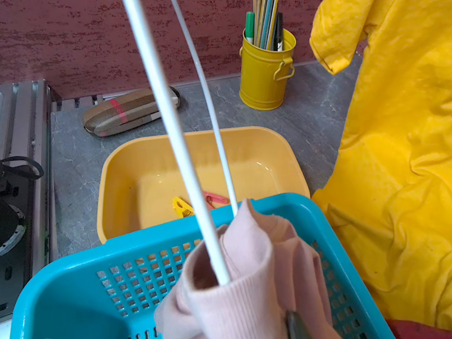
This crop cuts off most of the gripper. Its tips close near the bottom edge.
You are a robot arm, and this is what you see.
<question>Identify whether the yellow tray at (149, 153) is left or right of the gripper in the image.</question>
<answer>Left.</answer>
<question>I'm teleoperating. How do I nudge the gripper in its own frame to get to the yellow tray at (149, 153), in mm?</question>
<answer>158 millimetres to the left, 47 millimetres down, 283 millimetres forward.</answer>
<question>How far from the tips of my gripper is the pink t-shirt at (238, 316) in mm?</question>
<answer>34 millimetres.</answer>
